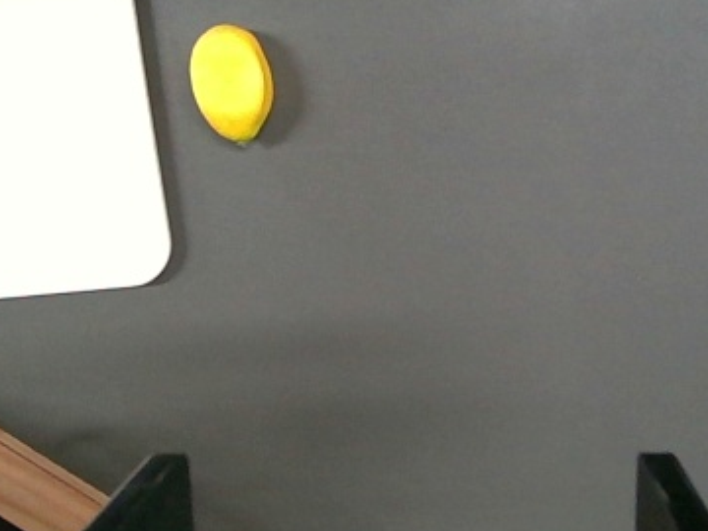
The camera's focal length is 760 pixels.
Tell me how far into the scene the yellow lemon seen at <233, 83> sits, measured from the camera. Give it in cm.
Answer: 54.2
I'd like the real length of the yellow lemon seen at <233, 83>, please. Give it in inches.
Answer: 3.3
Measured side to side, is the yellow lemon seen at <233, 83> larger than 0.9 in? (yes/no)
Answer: yes
